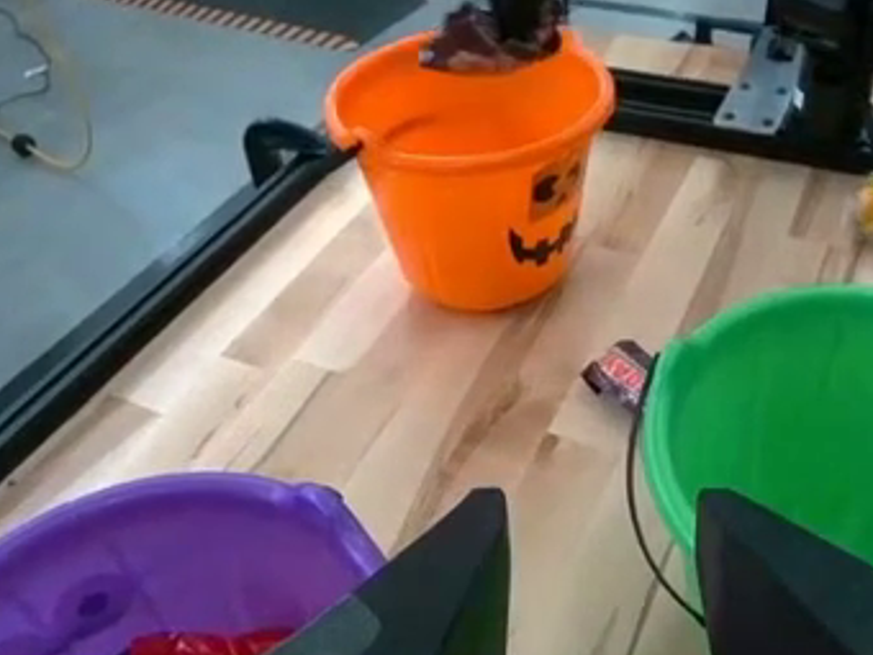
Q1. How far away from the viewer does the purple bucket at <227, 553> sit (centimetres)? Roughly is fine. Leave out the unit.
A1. 30

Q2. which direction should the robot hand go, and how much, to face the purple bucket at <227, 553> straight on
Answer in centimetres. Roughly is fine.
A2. left by 12, then down by 11

